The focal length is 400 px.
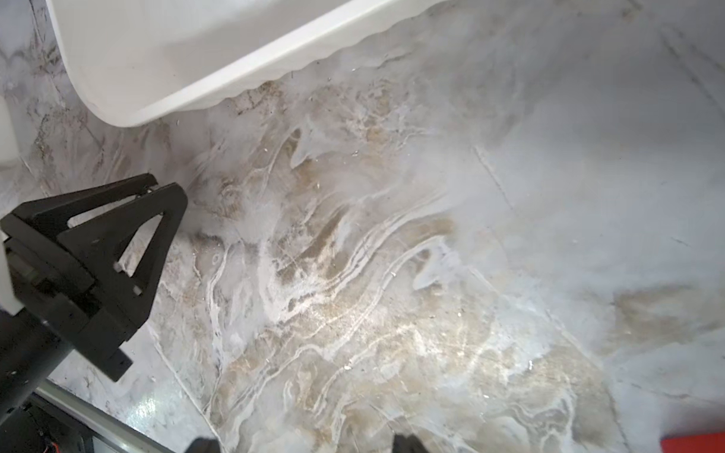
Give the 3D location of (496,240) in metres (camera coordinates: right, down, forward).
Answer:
(0.060, 0.006, 0.194)

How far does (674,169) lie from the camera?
16.5cm

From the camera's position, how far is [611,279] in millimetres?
180

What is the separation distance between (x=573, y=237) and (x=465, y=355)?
2.85 inches

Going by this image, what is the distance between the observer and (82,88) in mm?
196

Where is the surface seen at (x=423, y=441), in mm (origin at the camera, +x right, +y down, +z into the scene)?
(32, 111, 228)

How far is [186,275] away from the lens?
28.4 cm

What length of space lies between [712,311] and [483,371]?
0.089 m

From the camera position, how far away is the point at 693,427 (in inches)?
7.04

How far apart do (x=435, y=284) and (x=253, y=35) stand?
16.2 centimetres

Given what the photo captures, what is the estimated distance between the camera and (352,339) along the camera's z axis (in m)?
0.235

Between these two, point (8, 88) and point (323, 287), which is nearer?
point (323, 287)

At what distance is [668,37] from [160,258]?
0.822 feet

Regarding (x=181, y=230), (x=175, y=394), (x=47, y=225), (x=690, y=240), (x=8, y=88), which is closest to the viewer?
(x=690, y=240)

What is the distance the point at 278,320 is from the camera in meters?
0.256

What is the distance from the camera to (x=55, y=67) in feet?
0.995

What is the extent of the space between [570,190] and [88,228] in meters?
0.222

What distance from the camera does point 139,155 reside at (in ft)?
0.921

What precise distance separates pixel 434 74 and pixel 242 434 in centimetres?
26.4

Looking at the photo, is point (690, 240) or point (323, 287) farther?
point (323, 287)

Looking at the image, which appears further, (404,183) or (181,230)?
(181,230)

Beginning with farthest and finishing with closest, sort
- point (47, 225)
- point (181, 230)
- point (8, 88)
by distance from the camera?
point (8, 88) > point (181, 230) > point (47, 225)

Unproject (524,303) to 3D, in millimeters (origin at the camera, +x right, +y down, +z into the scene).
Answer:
(72, 33, 195)
